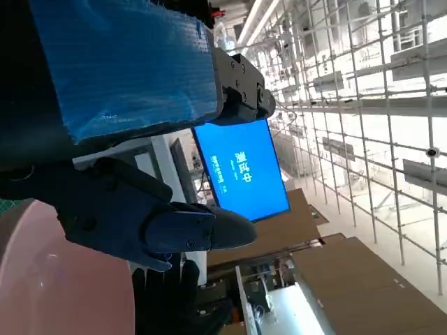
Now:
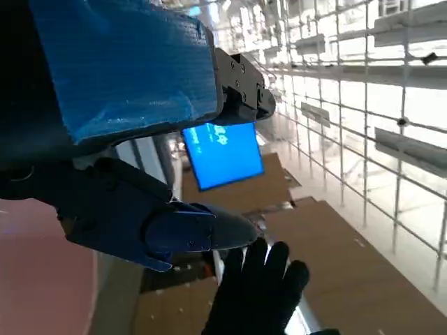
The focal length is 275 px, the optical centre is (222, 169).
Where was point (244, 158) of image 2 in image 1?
[269, 194]
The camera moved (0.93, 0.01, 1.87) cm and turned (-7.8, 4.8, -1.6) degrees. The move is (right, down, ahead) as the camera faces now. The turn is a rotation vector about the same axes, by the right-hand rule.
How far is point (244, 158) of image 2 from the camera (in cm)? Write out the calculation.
In image 1: (269, 194)
Lens distortion: small
Corrected for the turn = (269, 194) rotated by (7.8, -4.8, 1.6) degrees = (245, 157)
Parallax in x = 245 − 244 = 1 px, too small to triangulate
Depth by eye ≈ 133.4 cm
